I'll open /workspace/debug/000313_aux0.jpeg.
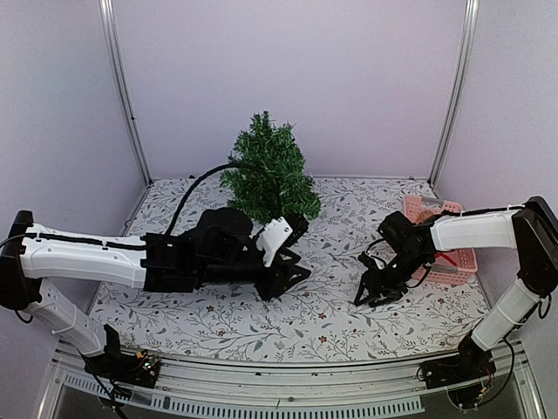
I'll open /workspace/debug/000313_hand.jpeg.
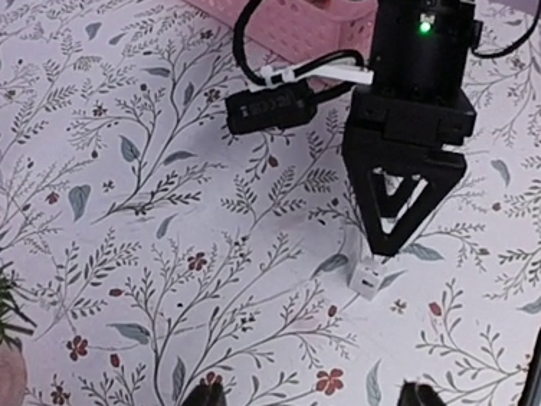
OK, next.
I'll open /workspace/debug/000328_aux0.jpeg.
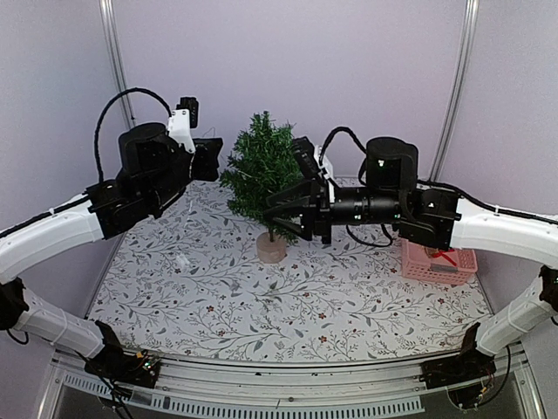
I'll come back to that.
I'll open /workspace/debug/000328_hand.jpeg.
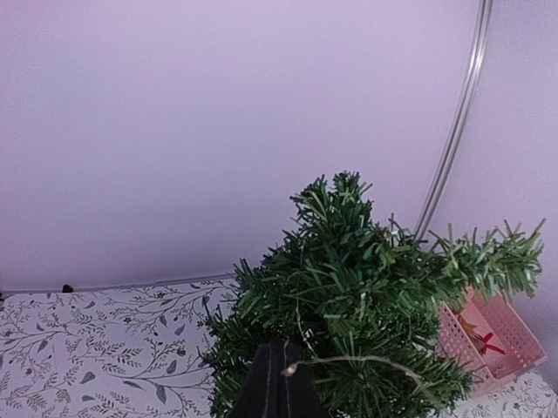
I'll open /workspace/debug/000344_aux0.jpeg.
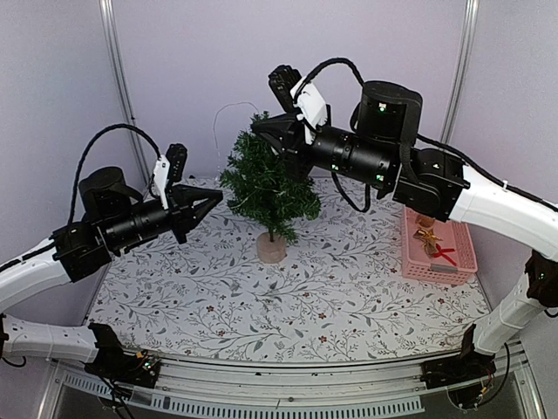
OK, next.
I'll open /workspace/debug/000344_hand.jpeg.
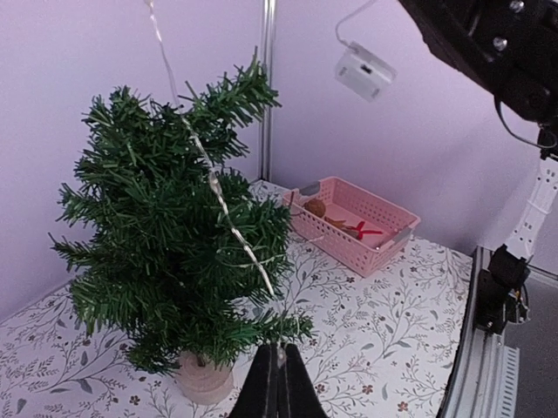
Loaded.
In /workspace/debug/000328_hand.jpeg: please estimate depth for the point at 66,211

Roughly 45.6 cm.

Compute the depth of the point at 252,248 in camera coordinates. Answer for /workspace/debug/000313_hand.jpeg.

Roughly 34.8 cm.

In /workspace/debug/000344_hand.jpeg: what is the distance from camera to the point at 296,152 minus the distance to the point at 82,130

Roughly 45.3 cm.

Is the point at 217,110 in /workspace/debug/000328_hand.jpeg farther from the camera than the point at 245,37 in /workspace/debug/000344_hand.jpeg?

No.

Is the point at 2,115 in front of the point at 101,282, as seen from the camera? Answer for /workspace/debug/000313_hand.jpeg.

No.

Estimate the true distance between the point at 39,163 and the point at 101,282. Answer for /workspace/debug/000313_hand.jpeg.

Roughly 13.4 cm.

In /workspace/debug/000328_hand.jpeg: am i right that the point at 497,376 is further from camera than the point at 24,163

Yes.

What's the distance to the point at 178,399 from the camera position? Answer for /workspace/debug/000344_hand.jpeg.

Roughly 35.2 cm.

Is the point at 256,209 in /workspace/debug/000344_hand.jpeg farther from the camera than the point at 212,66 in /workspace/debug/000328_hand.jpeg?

No.

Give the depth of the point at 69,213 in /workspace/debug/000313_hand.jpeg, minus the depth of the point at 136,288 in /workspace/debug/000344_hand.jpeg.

16.5 cm.

